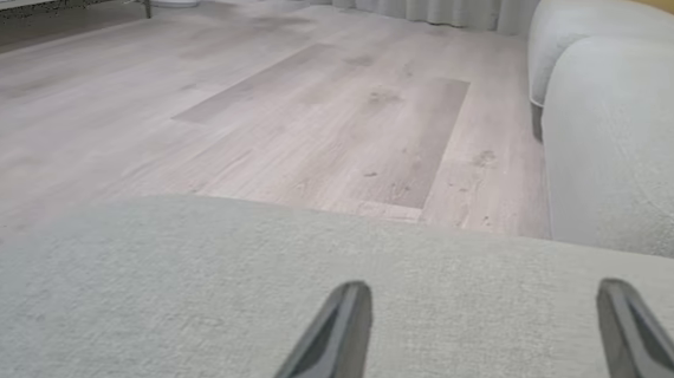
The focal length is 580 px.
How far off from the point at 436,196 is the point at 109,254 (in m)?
0.997

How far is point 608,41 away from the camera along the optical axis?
4.247ft

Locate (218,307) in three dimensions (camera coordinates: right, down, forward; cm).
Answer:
(-5.7, 5.9, 30.0)

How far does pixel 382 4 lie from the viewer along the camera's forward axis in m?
3.594

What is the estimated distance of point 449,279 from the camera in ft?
1.057

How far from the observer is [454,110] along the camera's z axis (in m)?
1.908

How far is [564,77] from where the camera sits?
1.238 meters

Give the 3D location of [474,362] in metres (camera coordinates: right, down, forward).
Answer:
(0.060, 0.078, 0.249)

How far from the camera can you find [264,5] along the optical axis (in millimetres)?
3515

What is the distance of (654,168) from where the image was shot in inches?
23.47

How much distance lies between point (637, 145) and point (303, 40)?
86.38 inches

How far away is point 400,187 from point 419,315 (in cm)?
106.3

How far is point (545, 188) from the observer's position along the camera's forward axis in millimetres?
1370

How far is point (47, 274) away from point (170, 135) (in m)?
1.276

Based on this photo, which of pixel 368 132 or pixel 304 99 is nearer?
pixel 368 132

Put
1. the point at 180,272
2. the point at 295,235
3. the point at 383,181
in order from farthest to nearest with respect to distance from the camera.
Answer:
the point at 383,181 > the point at 295,235 > the point at 180,272

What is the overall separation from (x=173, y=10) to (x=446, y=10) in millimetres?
1466

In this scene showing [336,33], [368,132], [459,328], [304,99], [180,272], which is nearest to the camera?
[459,328]

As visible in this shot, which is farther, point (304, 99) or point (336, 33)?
point (336, 33)

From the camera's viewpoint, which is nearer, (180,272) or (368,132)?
(180,272)

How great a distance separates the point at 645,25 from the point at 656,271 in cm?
154.6

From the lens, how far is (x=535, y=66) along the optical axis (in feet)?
5.817

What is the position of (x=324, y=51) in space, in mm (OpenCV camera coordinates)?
(-39, -572, 2582)
